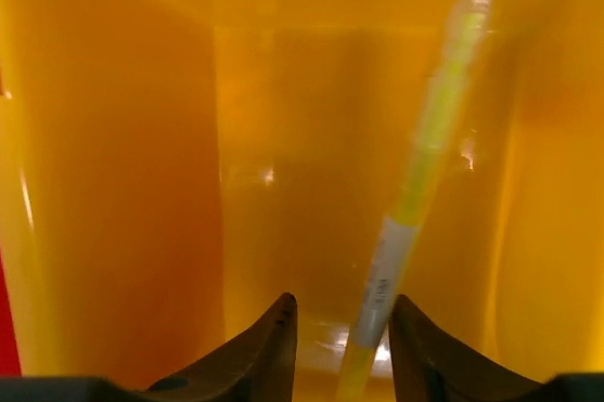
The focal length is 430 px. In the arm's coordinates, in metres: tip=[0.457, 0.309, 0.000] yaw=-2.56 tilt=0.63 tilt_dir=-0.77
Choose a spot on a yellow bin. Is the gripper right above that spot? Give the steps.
Yellow bin: pixel (205, 128)
Where the gripper would land: (346, 297)
Offset right in the image ≈ -0.043 m
Offset up in the image ≈ 0.060 m
Image right, in the arm's axes = (cos(yaw), sin(yaw)) = (cos(-2.56), sin(-2.56)) = (-0.836, -0.549)
Image up, in the arm's axes = (-sin(yaw), cos(yaw)) = (0.549, -0.836)
Move = offset right × image right + offset up × image up = -0.043 × (-0.836, -0.549) + 0.060 × (0.549, -0.836) = (0.069, -0.027) m
Target = tip + move = (0.457, 0.309) + (0.069, -0.027) = (0.526, 0.282) m
Distance to move = √(0.069² + (-0.027)²) = 0.074 m
Lined up (within 0.02 m)? 0.074 ≥ 0.02, so no
